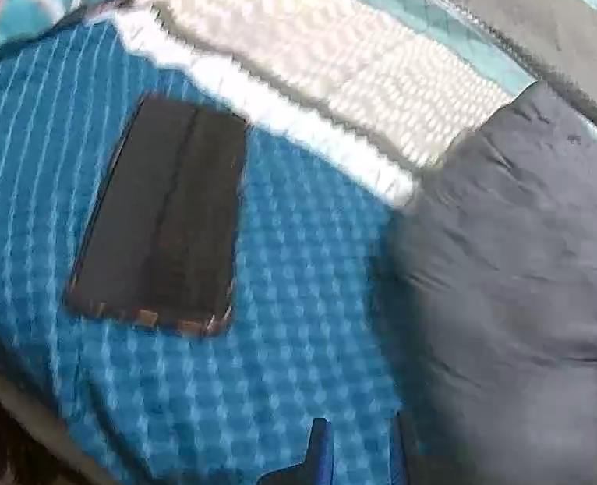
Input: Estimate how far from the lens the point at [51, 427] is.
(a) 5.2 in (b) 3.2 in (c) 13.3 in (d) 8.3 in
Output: (d)
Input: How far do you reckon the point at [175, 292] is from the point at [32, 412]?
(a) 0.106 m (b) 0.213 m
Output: (a)
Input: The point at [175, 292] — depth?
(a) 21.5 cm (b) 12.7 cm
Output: (a)
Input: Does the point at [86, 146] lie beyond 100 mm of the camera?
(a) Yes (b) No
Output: (a)
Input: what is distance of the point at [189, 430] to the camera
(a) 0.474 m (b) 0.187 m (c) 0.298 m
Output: (b)
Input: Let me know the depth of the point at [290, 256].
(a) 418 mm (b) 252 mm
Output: (b)
